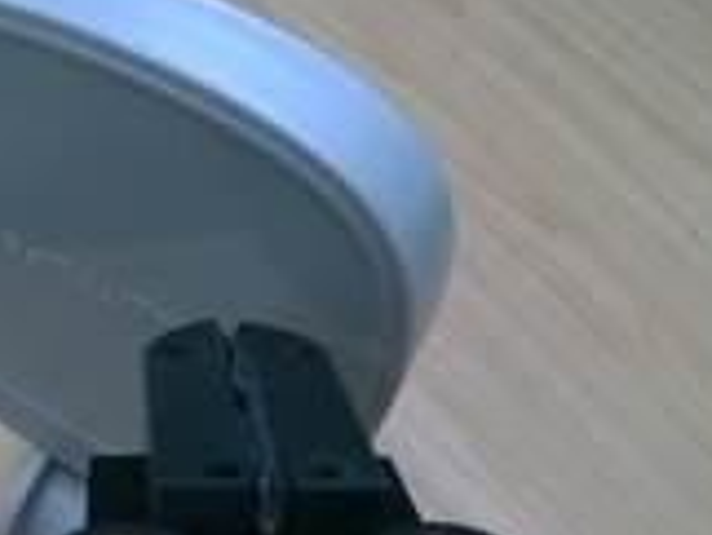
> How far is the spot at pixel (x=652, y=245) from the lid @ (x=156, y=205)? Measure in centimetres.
32.1 centimeters
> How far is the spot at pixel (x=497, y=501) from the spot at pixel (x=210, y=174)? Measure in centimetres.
21.8 centimeters
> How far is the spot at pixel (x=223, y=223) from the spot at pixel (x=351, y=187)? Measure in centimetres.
1.4 centimeters
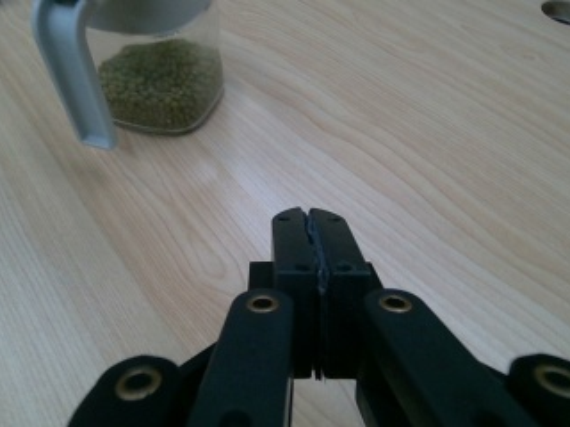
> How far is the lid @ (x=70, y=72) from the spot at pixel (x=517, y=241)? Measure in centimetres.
24.0 centimeters
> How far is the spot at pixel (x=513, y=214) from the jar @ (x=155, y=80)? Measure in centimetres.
21.6 centimeters
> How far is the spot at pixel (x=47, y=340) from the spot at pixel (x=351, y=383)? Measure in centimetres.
13.2 centimeters
